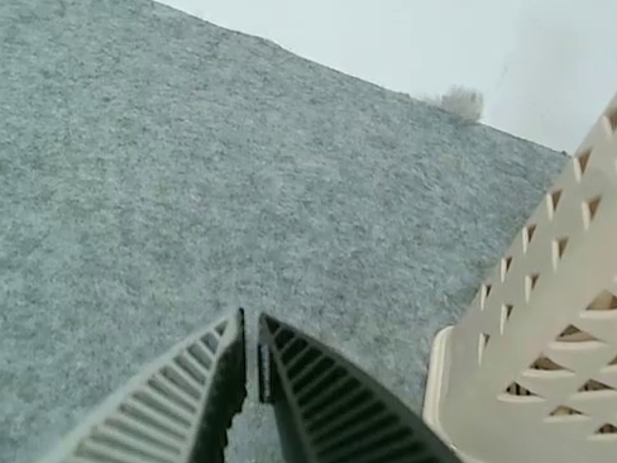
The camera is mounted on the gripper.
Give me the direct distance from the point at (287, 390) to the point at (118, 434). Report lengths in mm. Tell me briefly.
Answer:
Straight line: 30 millimeters.
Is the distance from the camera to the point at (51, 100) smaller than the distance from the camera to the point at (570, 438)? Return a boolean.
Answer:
False
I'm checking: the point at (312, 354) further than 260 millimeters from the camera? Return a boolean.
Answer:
False
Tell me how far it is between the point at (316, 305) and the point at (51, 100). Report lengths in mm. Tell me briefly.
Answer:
roughly 186 millimeters
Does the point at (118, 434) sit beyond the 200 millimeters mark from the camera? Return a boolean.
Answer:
False
